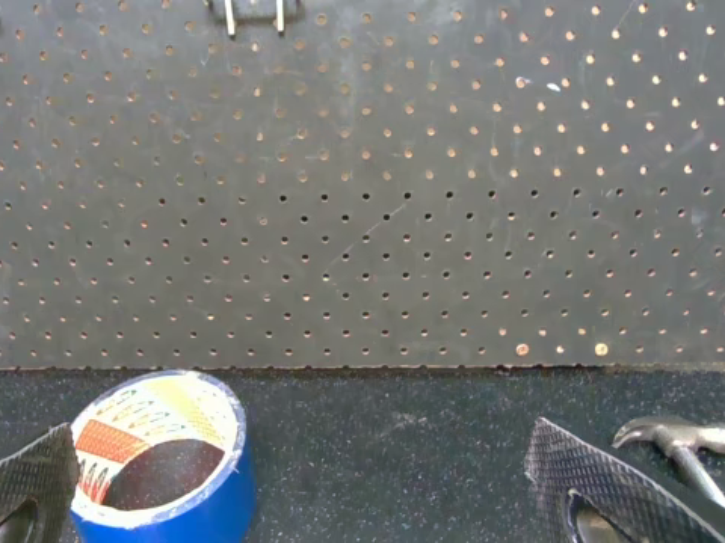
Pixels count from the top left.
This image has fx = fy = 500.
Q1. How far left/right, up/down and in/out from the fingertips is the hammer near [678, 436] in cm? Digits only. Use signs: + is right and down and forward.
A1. [19.8, 12.5, 12.0]

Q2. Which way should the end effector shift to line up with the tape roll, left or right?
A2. left

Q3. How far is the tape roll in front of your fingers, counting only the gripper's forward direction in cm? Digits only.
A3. 10.3

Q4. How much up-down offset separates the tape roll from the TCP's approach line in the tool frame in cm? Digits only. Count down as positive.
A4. 14.7

